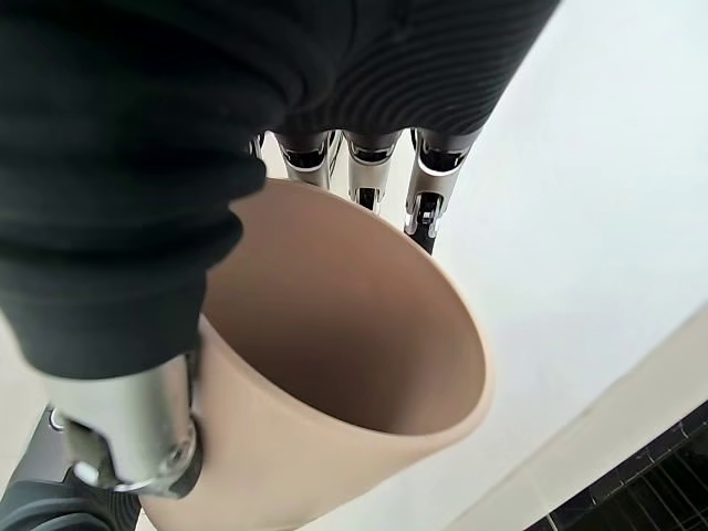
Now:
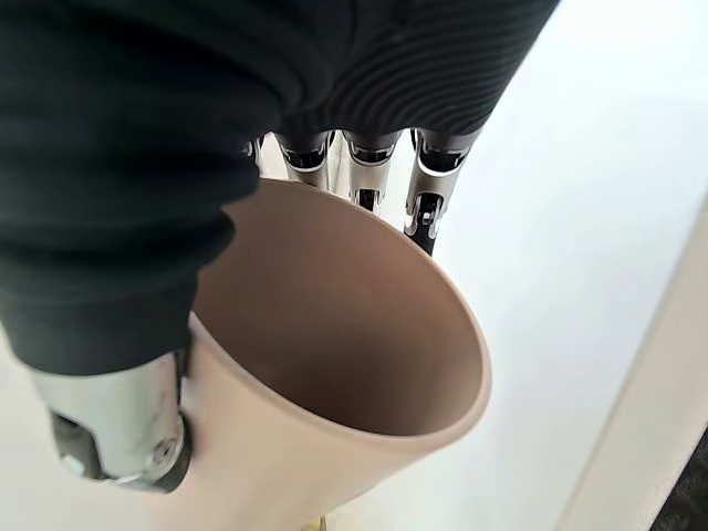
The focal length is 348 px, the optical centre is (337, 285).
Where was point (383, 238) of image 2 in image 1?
moved
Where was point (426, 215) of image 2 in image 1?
on the gripper
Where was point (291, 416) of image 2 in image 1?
moved
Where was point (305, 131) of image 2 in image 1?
on the gripper
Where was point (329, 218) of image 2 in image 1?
moved
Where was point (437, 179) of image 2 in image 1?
on the gripper
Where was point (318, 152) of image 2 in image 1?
on the gripper
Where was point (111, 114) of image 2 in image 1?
on the gripper
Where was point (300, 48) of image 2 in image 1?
on the gripper
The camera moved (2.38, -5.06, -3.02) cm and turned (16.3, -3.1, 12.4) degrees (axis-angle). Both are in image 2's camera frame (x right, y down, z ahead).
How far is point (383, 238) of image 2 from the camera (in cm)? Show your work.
In image 1: it moved, so can't triangulate
Depth by eye ≈ 13.8 cm
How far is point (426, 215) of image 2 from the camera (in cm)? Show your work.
In image 1: it moves with the camera, so can't triangulate
Depth by eye ≈ 14.8 cm
